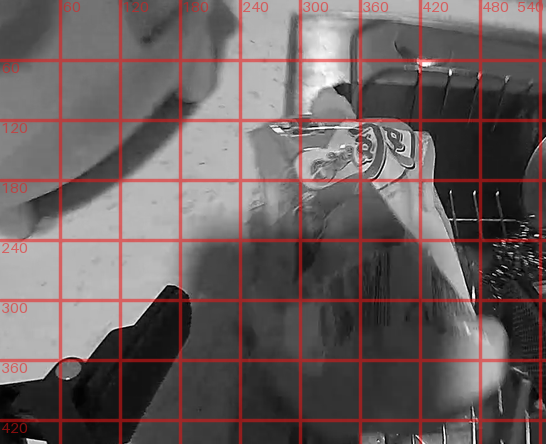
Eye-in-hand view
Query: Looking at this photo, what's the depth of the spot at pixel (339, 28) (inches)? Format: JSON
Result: {"estimate_in": 8.6}
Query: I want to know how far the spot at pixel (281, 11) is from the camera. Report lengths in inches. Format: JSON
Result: {"estimate_in": 9.1}
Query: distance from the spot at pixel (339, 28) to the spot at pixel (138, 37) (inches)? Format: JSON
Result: {"estimate_in": 5.6}
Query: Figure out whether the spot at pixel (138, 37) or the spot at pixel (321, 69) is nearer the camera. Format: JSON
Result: {"estimate": "spot at pixel (138, 37)"}
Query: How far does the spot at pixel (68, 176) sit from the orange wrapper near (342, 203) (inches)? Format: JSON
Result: {"estimate_in": 4.5}
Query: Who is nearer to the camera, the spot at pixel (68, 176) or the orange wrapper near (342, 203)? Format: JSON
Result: {"estimate": "orange wrapper near (342, 203)"}
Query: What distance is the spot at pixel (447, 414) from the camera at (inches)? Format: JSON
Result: {"estimate_in": 3.6}
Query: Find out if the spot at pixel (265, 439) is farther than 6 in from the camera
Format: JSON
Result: {"estimate": false}
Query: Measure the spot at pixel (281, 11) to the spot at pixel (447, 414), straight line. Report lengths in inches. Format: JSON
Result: {"estimate_in": 9.6}
